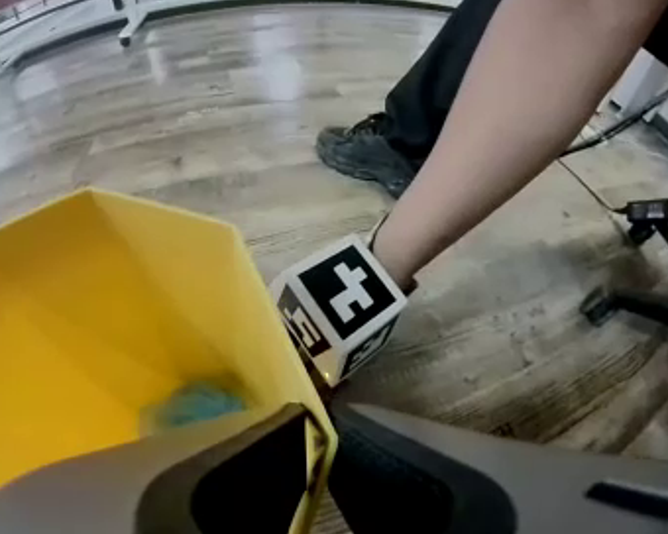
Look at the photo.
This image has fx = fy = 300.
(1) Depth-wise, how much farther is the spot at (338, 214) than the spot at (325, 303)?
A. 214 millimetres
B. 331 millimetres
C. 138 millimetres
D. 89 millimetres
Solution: B.
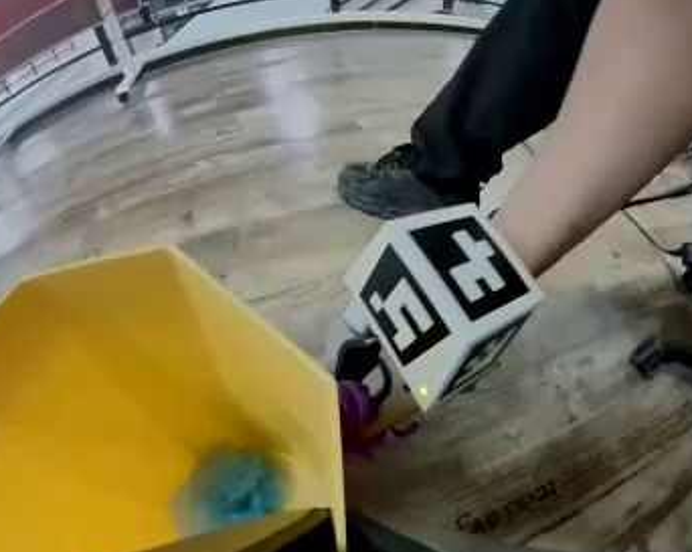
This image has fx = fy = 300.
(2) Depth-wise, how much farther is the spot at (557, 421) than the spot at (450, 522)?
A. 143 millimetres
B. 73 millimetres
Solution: B.
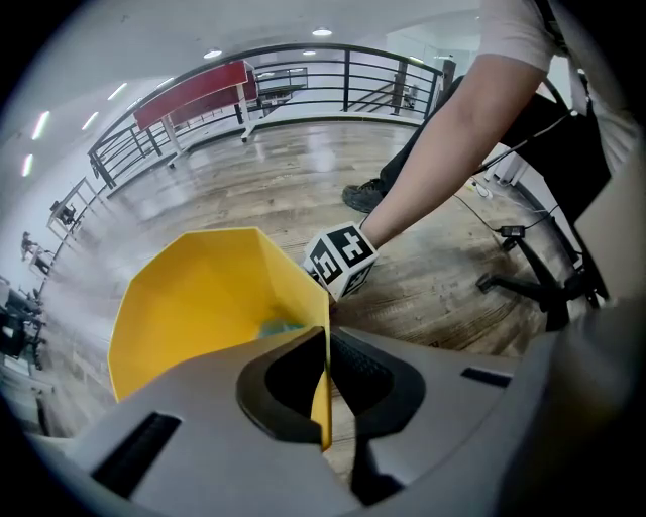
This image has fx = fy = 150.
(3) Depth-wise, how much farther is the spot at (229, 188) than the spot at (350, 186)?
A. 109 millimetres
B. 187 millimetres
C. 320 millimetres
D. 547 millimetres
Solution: A.
